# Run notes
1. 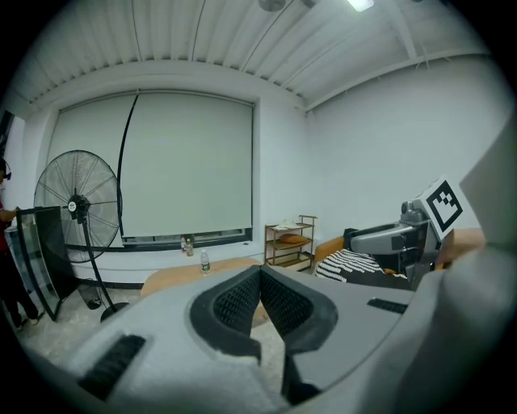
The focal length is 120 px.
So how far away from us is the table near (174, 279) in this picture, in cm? The camera is 78 centimeters from the table near (174, 279).
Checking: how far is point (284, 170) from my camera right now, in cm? I'd say 179 centimeters.
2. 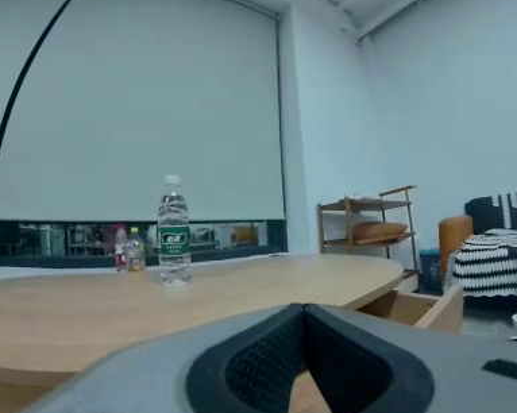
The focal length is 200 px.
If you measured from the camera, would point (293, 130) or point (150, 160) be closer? Point (150, 160) is the nearer one.
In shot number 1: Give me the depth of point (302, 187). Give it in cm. 198 centimeters, roughly.
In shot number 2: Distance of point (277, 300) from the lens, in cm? Point (277, 300) sits about 29 centimeters away.
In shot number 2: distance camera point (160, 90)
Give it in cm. Point (160, 90) sits about 113 centimeters away.
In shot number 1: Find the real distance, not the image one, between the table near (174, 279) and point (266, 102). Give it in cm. About 248 centimeters, straight-line.
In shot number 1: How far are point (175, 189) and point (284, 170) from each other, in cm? Approximately 152 centimeters.
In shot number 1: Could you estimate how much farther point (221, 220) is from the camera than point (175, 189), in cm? I'd say 31 centimeters.
